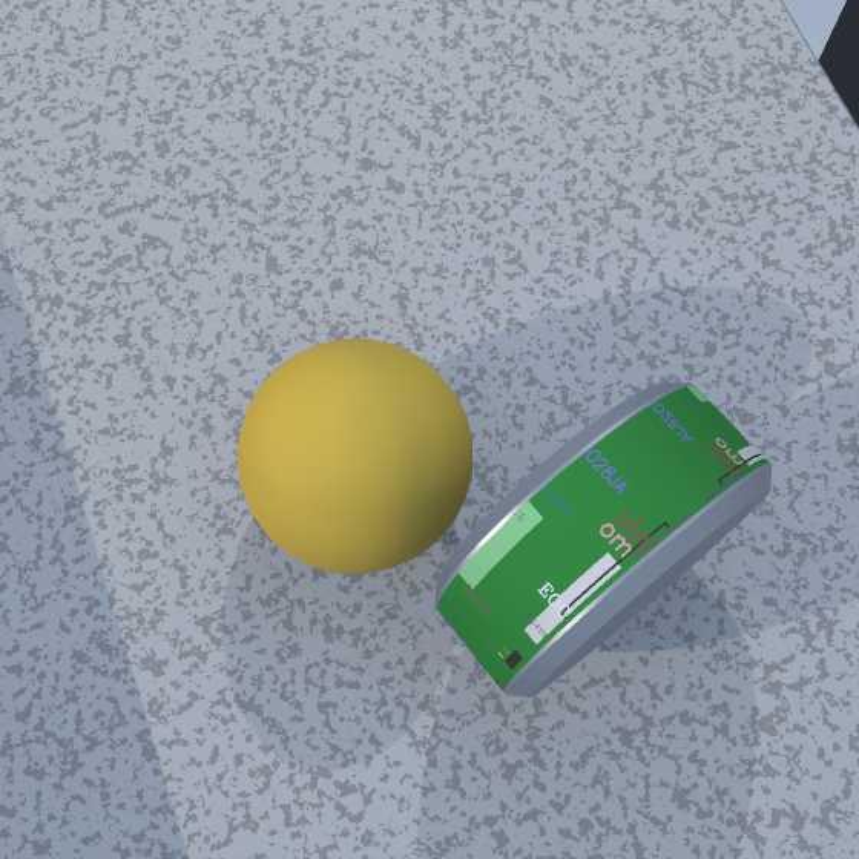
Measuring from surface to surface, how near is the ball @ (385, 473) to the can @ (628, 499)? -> 0.4in.
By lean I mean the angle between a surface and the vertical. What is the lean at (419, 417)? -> 54°.
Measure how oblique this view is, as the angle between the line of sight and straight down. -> 19°.
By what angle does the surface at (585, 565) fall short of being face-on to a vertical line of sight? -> 25°.
